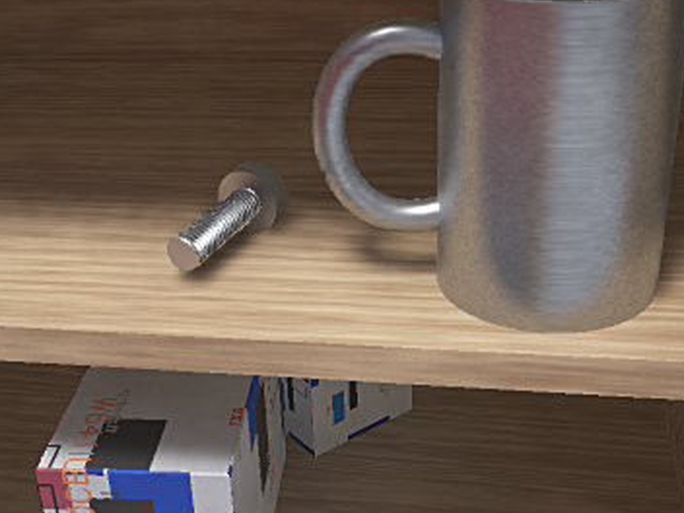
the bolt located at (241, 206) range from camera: 35.2 cm.
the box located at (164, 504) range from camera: 36.1 cm.
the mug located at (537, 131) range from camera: 27.8 cm.
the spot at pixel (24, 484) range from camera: 47.9 cm.
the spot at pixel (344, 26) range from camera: 54.9 cm.
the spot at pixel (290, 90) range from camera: 50.1 cm.
